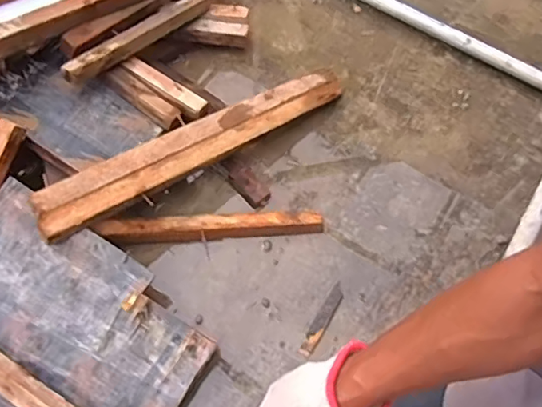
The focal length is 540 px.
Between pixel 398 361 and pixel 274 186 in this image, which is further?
pixel 274 186

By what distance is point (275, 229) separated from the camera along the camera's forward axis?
1.395 m

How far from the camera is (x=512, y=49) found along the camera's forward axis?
171.1cm

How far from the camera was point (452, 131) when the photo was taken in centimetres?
154.0

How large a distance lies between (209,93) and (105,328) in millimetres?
699

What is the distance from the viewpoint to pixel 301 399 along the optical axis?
19.35 inches

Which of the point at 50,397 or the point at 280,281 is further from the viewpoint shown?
the point at 280,281

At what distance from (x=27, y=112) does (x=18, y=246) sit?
13.05 inches

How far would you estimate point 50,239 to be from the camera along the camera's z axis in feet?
3.783

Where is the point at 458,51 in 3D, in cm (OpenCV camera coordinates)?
(59.5, -48.3, 166.7)

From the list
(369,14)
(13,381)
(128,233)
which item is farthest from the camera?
(369,14)

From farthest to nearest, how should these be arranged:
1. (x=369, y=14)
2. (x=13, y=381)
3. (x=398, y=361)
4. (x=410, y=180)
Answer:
1. (x=369, y=14)
2. (x=410, y=180)
3. (x=13, y=381)
4. (x=398, y=361)

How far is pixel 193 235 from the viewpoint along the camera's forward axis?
1.386 meters

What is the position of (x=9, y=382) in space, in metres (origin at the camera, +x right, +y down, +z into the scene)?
(-0.499, 0.340, 1.051)

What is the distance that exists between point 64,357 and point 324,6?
128.7 centimetres

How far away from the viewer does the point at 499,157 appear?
59.95 inches

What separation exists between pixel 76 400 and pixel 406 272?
82.2 cm

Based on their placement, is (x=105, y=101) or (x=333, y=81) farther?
(x=333, y=81)

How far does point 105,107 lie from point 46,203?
0.330 m

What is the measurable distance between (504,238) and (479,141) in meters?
0.297

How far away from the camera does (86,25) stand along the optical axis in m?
1.364

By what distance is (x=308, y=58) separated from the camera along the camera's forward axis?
1.620 meters

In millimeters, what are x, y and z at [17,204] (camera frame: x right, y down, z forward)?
(-557, 0, 1186)
